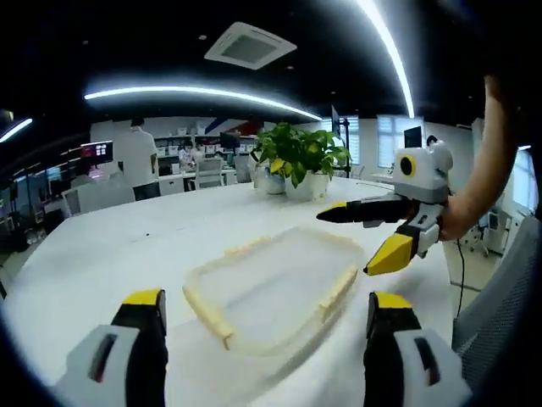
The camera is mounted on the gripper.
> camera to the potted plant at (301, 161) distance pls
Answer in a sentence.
It's about 0.637 m away.
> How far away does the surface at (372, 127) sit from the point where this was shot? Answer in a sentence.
That's 4.505 m.
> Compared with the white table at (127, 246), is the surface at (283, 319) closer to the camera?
yes
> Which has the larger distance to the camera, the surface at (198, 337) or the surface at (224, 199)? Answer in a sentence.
The surface at (224, 199) is the more distant one.
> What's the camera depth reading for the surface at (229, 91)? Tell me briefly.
Estimated at 3.471 m.
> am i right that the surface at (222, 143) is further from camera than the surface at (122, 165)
yes
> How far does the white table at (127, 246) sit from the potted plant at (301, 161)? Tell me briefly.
Looks like 0.612 m.
